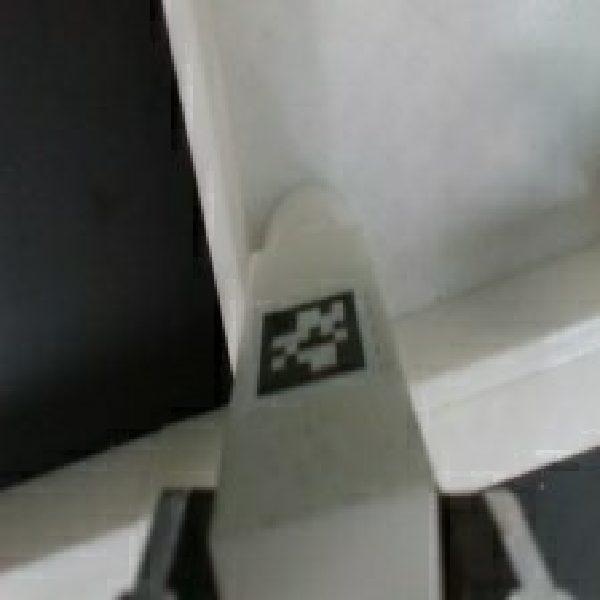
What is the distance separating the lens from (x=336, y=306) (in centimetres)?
9.2

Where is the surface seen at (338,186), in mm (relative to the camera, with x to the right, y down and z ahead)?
(12, -20, 141)

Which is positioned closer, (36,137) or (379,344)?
(379,344)

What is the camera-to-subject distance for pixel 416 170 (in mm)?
141

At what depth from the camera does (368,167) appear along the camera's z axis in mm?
140

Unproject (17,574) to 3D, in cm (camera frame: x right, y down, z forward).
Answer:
(-9.5, 5.2, 13.9)

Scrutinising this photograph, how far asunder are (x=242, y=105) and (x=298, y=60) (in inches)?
0.76

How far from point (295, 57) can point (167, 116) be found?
42 mm

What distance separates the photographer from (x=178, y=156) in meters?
0.14

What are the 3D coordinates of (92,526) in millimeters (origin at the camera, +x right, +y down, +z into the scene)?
(-71, 44, 143)

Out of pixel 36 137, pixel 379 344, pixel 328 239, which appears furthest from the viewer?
pixel 36 137

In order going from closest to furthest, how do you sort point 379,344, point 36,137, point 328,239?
point 379,344 < point 328,239 < point 36,137

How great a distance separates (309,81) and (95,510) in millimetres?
109

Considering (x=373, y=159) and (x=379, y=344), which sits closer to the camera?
(x=379, y=344)

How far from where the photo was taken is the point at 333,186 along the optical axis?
5.54 inches

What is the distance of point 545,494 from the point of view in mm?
176

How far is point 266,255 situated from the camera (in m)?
0.12

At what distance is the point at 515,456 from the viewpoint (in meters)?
0.14

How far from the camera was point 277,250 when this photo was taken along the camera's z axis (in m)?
0.12

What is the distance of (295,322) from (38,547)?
0.366 ft

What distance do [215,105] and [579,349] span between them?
4.53 inches

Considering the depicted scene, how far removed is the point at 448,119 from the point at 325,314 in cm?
7.2

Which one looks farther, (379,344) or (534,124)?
(534,124)
